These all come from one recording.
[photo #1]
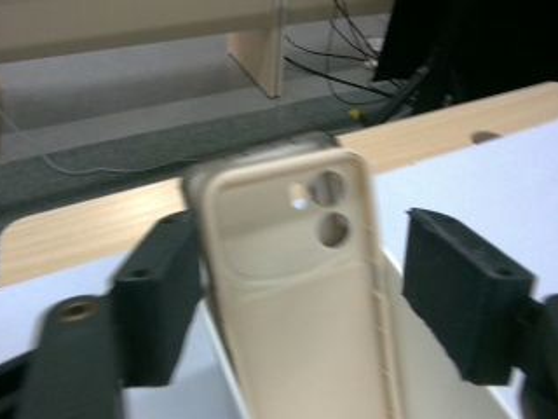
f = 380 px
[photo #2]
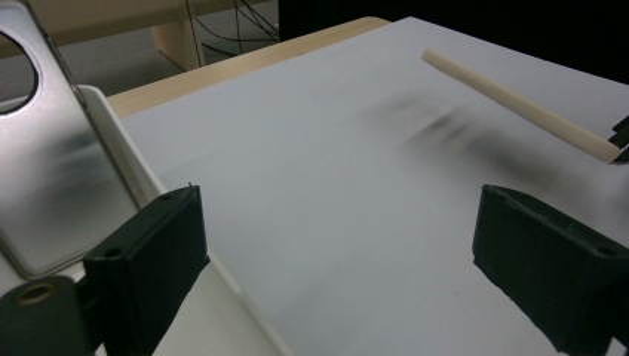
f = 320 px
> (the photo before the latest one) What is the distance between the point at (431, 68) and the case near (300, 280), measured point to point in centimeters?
145.8 centimetres
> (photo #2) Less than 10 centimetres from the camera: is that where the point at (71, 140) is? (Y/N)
N
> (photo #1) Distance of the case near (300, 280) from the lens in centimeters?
18.0 centimetres
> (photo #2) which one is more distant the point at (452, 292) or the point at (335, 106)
The point at (335, 106)
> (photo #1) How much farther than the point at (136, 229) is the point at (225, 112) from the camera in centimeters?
134.9 centimetres
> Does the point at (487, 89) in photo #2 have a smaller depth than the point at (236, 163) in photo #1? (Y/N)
N
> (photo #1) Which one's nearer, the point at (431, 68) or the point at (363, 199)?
The point at (363, 199)
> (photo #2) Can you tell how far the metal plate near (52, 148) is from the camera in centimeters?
20.9 centimetres
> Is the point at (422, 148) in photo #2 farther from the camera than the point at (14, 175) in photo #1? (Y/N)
N
